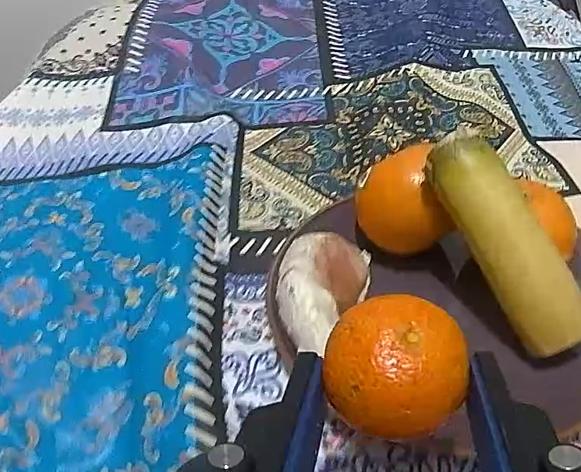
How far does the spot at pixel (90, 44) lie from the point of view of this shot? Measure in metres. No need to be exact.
0.42 m.
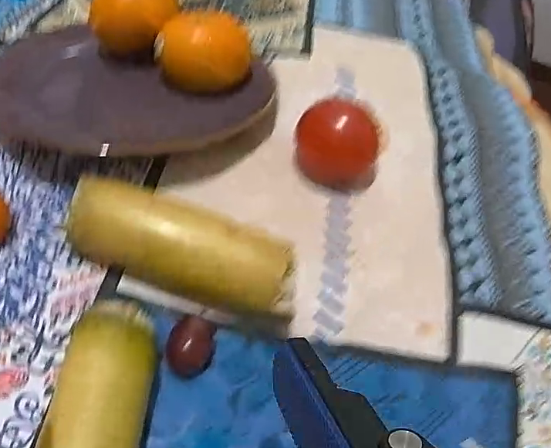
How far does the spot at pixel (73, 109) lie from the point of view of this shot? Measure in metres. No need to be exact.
0.27 m.
